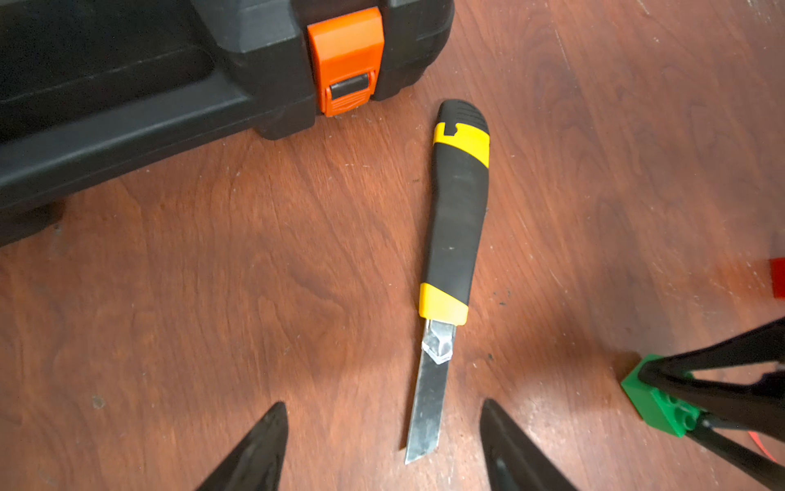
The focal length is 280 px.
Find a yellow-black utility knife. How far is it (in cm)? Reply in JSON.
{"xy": [462, 137], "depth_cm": 18.3}
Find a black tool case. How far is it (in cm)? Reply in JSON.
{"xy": [129, 80], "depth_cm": 13.7}
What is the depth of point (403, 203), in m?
0.187
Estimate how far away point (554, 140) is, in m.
0.216
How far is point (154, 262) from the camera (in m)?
0.158
